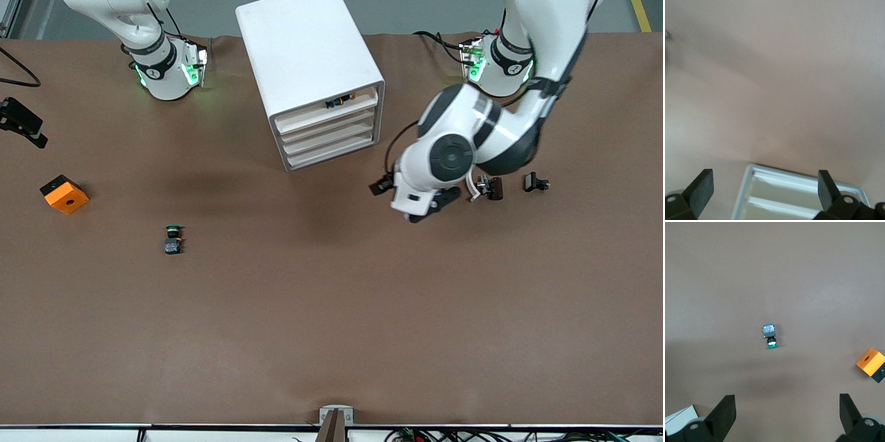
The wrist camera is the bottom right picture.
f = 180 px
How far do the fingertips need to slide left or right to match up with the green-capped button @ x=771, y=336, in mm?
76 millimetres left.

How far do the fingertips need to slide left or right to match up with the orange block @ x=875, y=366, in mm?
239 millimetres right.

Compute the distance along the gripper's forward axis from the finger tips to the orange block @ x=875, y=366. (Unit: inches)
13.8 inches.

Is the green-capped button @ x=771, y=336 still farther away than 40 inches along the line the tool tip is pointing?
No.

